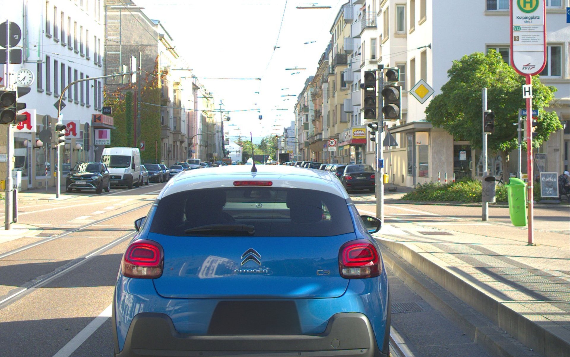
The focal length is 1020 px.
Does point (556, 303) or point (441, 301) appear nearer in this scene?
point (556, 303)

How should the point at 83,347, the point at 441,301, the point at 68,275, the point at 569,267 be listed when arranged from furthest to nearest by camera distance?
the point at 68,275 > the point at 569,267 > the point at 441,301 > the point at 83,347

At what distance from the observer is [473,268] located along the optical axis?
11.5 metres

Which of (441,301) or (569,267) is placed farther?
(569,267)

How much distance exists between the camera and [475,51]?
48.1 metres

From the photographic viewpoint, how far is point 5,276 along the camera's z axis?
1359cm

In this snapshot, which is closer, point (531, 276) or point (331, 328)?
point (331, 328)

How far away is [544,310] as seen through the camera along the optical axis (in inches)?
327

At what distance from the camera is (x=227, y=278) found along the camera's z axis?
584 cm

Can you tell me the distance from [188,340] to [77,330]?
363cm

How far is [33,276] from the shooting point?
535 inches

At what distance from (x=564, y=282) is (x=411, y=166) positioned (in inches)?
1918

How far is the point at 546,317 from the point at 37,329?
450 cm

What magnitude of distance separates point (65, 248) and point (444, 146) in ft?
107

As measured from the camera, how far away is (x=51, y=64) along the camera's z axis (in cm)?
5509

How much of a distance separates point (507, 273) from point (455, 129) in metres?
37.6

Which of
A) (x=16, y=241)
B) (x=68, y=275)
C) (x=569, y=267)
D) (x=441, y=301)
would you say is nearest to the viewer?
(x=441, y=301)

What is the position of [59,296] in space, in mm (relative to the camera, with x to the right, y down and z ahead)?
(-2563, 1381, 11675)

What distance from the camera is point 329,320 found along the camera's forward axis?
5799 millimetres

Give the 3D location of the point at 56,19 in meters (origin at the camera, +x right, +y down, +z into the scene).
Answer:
(-12.66, -8.60, 56.81)

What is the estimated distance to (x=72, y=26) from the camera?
61420 millimetres

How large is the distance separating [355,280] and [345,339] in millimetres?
350

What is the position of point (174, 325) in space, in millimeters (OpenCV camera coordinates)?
(-611, 840, 5723)
